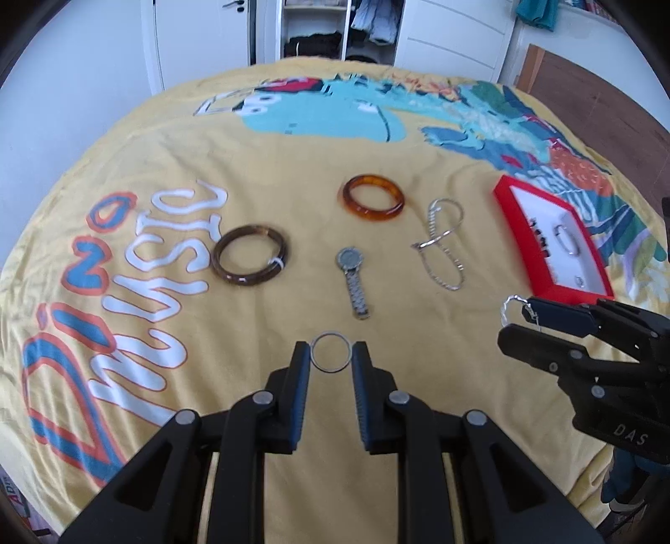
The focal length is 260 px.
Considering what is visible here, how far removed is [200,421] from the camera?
0.068 meters

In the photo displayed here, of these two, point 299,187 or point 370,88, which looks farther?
point 370,88

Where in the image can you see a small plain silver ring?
[331, 351]

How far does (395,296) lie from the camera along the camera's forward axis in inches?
8.99

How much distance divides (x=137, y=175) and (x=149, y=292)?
0.823 ft

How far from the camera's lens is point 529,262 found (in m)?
0.256

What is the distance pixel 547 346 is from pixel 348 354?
5.57 inches

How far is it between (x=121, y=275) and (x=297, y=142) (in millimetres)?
309

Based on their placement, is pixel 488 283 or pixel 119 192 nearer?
pixel 488 283

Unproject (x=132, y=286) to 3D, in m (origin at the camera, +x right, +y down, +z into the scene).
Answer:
(-0.196, 0.004, 0.197)

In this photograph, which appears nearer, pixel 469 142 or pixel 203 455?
pixel 203 455

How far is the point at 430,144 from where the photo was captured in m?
0.400

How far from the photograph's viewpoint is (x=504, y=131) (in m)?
0.546

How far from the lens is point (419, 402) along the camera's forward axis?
0.243 ft

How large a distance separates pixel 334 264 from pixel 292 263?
39 mm

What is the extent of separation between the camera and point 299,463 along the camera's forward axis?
142 mm

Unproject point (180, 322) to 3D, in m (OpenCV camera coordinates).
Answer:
(-0.126, 0.033, 0.185)

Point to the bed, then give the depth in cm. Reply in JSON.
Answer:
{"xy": [293, 137], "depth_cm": 36.4}

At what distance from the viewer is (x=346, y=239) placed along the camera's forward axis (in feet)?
0.857
